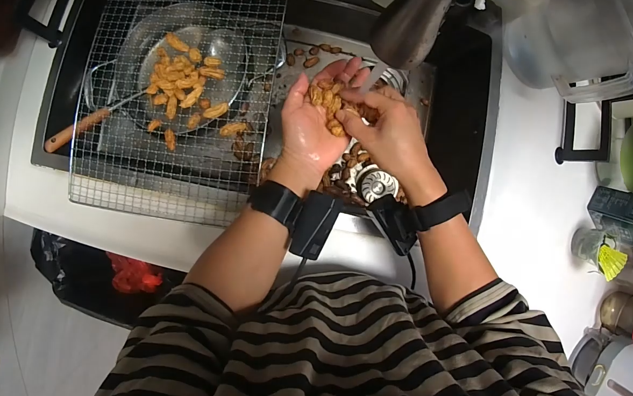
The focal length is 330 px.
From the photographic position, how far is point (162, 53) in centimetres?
40.1

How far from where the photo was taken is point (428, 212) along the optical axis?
0.332 meters

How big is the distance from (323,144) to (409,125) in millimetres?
101

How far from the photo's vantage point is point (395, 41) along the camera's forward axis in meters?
0.227

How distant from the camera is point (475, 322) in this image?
0.291 meters

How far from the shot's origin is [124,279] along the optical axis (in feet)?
1.850

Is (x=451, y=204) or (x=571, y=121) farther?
(x=571, y=121)

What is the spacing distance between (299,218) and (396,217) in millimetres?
106

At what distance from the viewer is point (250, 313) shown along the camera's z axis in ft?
1.006

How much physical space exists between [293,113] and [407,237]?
0.625ft

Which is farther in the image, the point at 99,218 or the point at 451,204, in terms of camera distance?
the point at 99,218

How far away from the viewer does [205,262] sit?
0.318m

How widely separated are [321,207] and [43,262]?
0.609 metres

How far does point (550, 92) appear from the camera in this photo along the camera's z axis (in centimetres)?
49.0

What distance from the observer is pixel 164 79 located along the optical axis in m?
0.388

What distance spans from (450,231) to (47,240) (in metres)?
0.699

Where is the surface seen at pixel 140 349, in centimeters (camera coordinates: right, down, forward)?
(-13.8, 12.1, 21.6)

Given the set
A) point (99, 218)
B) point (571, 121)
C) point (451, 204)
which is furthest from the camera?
point (571, 121)

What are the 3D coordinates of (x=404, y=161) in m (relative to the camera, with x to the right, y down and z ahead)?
(0.090, -0.037, 0.330)

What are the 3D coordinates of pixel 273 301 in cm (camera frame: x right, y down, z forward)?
(-4.9, 11.7, 36.1)

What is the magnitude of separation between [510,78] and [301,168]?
413mm

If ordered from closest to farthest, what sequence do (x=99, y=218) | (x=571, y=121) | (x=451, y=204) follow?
1. (x=451, y=204)
2. (x=99, y=218)
3. (x=571, y=121)
